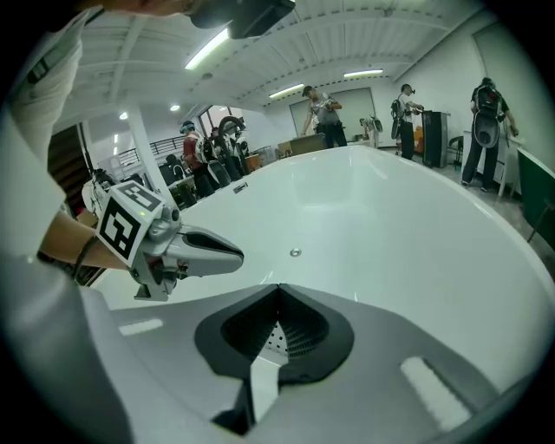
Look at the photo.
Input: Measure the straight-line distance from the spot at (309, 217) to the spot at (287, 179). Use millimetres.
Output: 369 mm
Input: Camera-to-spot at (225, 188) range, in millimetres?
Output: 547 mm
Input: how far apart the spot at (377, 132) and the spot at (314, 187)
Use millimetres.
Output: 4395 mm
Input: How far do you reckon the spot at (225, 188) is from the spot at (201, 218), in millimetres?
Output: 178 mm
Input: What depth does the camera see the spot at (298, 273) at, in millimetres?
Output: 606 mm
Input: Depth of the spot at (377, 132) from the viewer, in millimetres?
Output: 3186 mm
